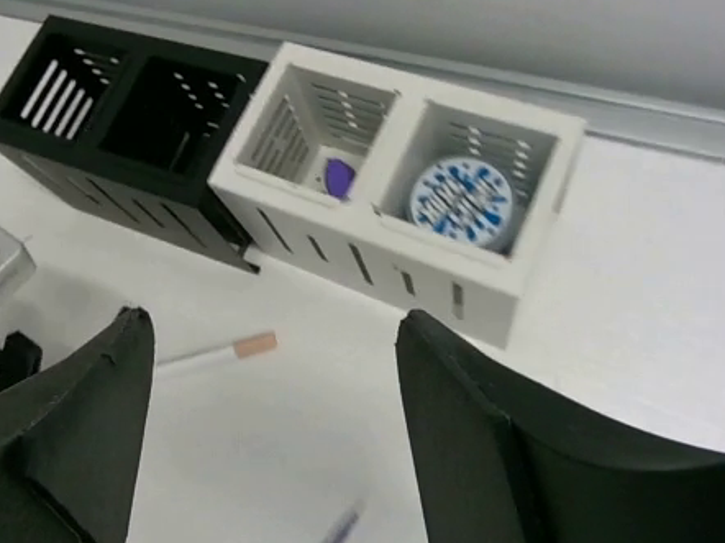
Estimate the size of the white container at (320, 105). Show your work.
True size ≈ 18.7 cm
Edges: (244, 115), (545, 235)
Apparent size = √((545 - 244)² + (235 - 115)²) = 324 px
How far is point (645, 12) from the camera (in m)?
0.44
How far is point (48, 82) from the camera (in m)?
0.48
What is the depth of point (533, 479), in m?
0.07
